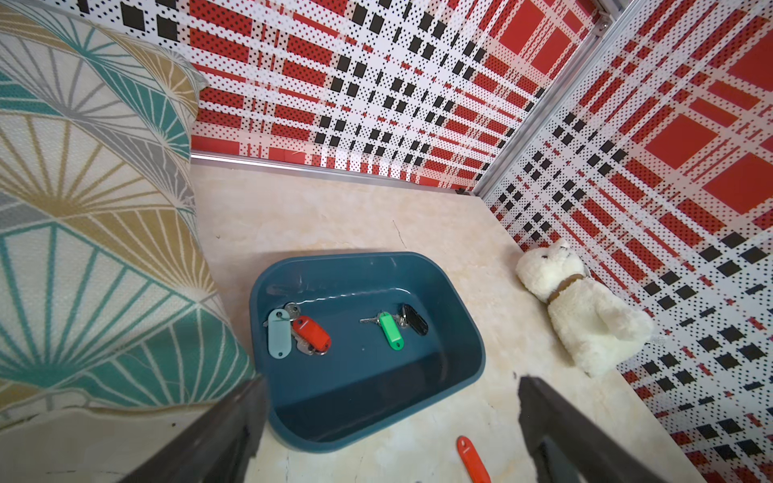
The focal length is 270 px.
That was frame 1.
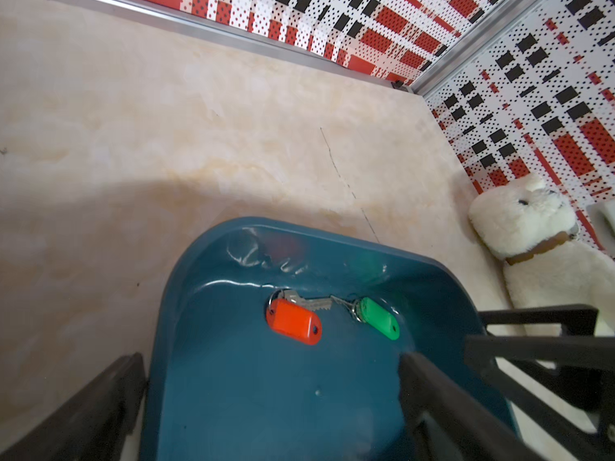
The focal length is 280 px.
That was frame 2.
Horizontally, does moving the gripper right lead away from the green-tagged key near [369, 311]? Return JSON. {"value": false}
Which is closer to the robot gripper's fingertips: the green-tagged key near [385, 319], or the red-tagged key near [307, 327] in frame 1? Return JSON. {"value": "red-tagged key"}
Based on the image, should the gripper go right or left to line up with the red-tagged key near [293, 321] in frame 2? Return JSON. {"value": "right"}
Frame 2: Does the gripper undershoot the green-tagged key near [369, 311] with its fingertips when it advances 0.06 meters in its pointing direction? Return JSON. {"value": true}
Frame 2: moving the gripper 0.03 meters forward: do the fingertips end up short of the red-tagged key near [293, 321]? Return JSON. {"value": true}
